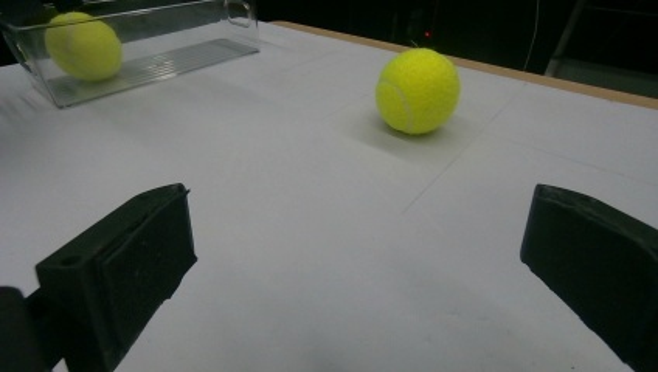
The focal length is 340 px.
* **the yellow tennis ball at (x=416, y=92) real width (m):** 0.061
* **the yellow tennis ball at (x=416, y=92) depth (m):** 0.243
